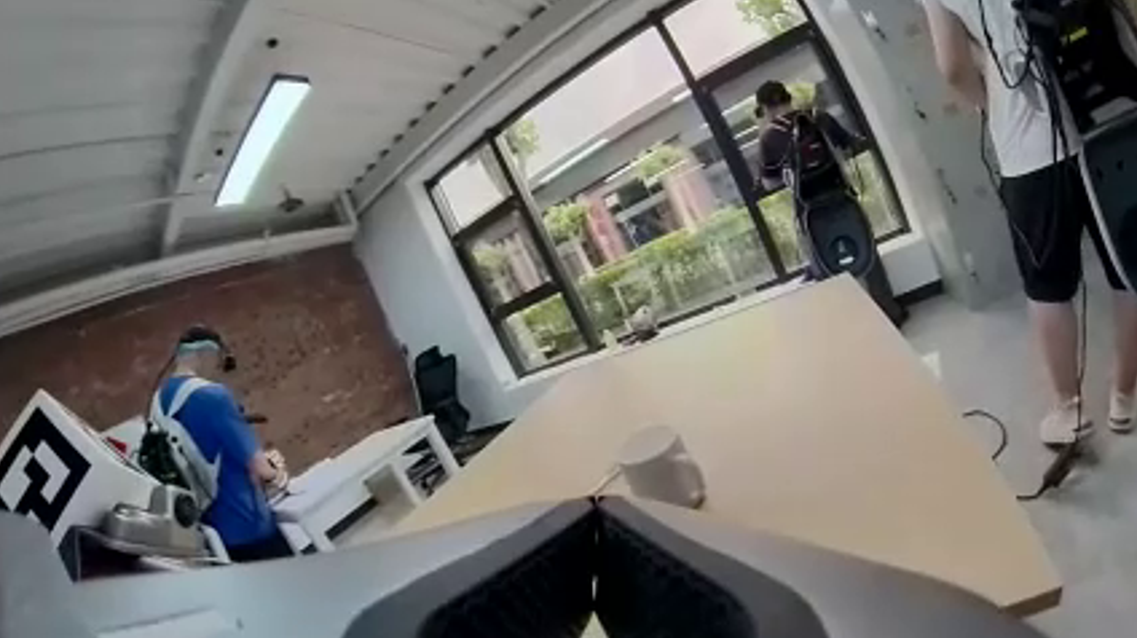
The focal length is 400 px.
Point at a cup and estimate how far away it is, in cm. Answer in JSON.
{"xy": [658, 467], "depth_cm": 42.3}
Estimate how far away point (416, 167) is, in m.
3.264
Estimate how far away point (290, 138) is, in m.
2.254
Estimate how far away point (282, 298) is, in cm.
305.1
